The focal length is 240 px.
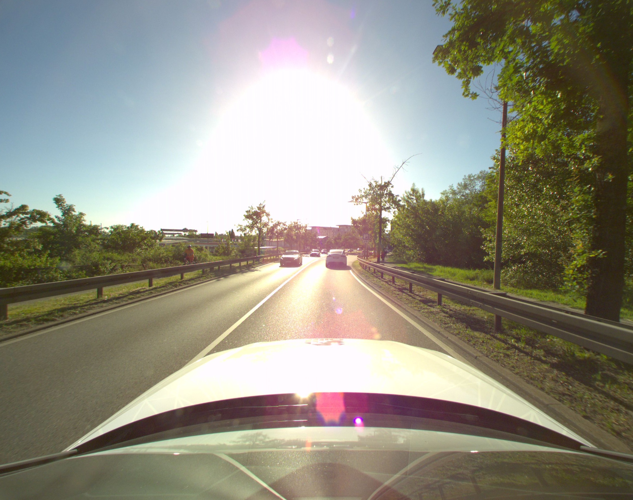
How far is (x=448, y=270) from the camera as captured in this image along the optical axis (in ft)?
47.1

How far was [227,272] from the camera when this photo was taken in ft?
47.9

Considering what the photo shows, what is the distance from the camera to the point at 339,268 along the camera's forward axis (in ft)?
65.5

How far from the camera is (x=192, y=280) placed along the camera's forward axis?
34.9 feet

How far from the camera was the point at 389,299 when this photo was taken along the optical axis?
733cm

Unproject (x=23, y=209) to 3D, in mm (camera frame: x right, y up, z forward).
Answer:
(-12337, 1622, 9826)

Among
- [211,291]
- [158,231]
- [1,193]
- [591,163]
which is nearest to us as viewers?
[591,163]

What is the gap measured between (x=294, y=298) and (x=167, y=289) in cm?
492

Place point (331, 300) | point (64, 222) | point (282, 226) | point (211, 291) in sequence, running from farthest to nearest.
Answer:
point (282, 226) → point (64, 222) → point (211, 291) → point (331, 300)

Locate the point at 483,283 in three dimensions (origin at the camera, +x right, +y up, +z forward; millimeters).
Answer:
(7756, -1623, 11316)

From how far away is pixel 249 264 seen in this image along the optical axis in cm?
2132

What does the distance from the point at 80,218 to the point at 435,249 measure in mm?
24878

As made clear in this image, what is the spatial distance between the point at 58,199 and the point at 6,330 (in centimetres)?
1597

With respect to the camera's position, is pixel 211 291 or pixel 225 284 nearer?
pixel 211 291

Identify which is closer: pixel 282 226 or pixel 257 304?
pixel 257 304

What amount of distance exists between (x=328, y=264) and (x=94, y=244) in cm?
1486

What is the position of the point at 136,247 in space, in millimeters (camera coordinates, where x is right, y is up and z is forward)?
(-11605, 57, 14871)

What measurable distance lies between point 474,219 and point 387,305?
493 inches

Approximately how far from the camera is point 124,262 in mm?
12712

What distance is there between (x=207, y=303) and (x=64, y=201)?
13065 mm

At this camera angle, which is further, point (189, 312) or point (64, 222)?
point (64, 222)

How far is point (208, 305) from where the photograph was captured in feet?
21.4

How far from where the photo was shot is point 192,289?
30.1ft
